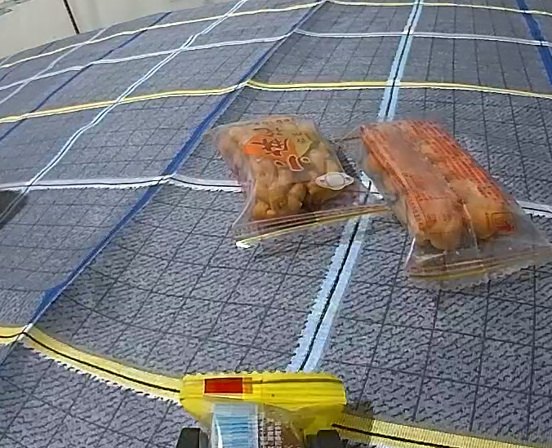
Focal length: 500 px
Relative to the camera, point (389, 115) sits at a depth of 11 inches.
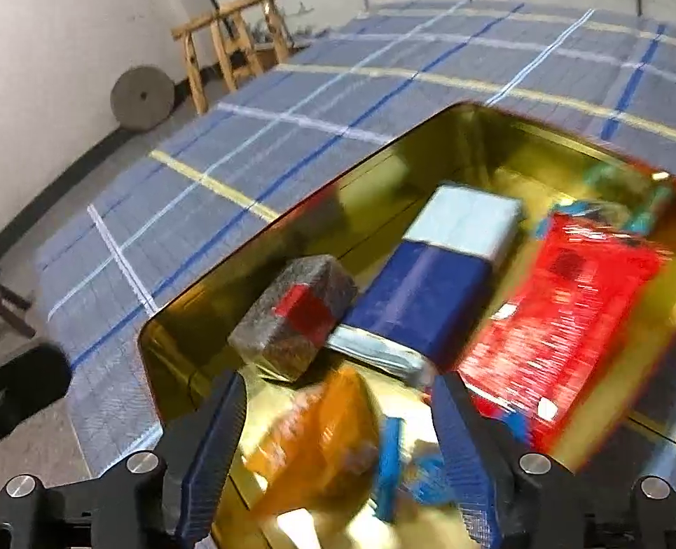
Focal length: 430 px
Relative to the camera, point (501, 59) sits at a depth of 15 inches.
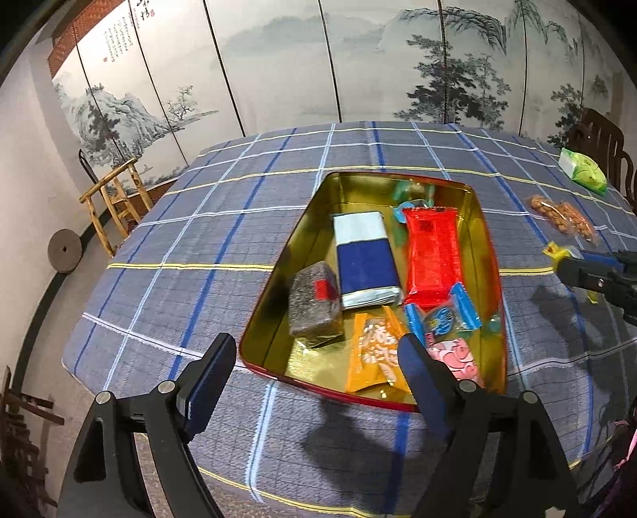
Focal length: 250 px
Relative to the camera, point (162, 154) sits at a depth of 49 inches.
